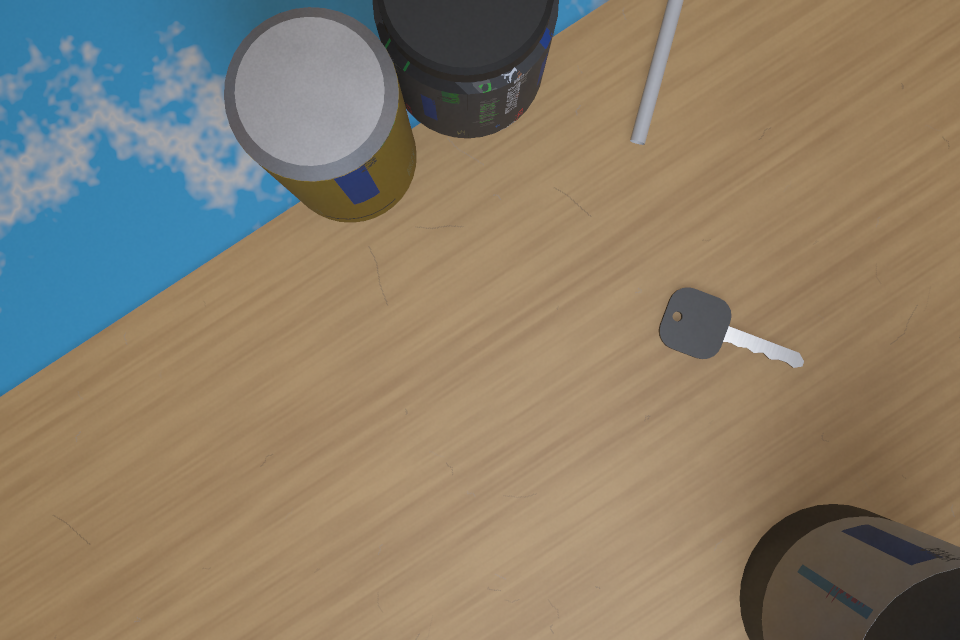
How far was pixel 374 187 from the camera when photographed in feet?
1.448

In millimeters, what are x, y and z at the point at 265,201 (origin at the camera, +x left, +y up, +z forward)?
(87, 48, 521)

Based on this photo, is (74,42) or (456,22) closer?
(456,22)

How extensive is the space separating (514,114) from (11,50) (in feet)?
0.681

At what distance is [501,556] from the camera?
1.692 ft

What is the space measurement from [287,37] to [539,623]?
257 mm

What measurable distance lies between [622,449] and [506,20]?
19.0 cm

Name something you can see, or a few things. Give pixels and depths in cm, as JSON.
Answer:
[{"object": "can", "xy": [323, 112], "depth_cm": 38.5}]

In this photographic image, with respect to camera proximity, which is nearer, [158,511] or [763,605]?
[763,605]

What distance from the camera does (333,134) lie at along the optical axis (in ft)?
1.263

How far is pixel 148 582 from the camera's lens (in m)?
0.515

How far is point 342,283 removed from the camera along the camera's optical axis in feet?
1.700

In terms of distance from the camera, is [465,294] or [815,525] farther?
[465,294]

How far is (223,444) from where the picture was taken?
51.6 centimetres

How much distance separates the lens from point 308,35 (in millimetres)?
386

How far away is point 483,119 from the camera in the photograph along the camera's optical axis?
475mm

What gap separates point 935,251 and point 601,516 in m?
0.173

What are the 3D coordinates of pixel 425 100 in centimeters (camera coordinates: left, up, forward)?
(1.9, 7.8, 45.4)
